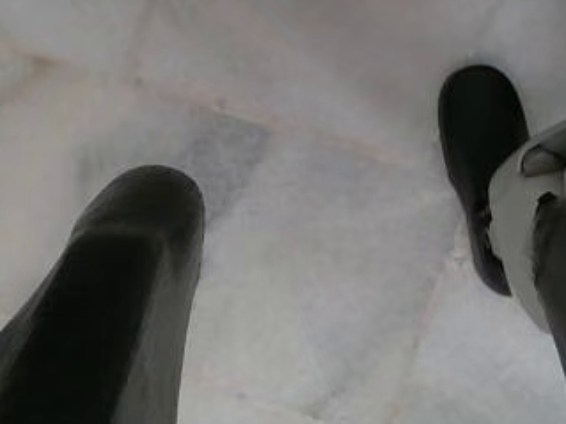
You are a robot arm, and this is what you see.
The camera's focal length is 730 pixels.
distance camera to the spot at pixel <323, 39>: 61.4 centimetres
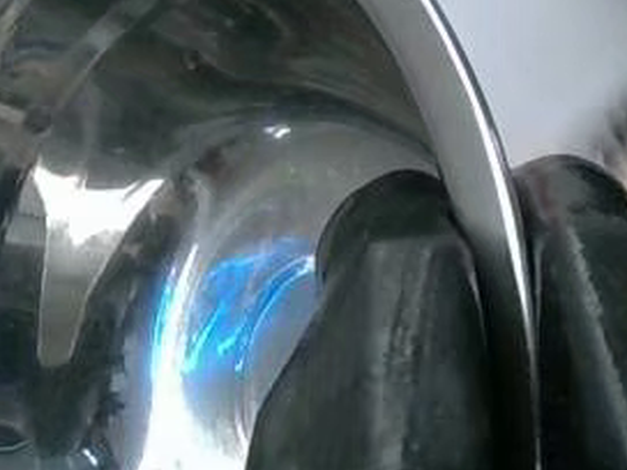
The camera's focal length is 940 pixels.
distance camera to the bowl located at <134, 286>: 17.1 centimetres
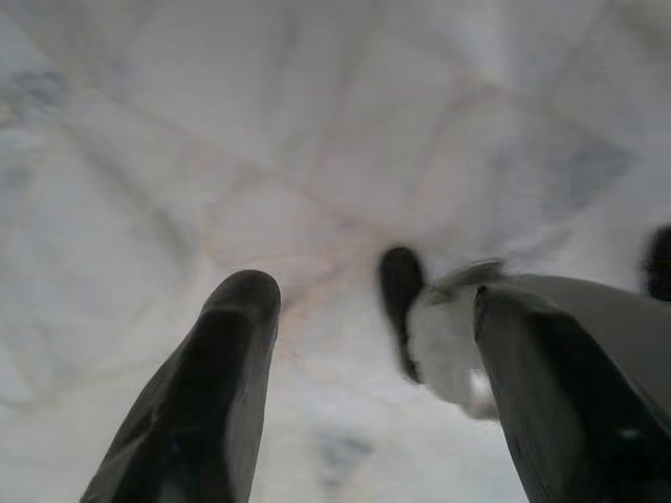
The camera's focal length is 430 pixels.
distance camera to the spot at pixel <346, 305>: 64.0 centimetres
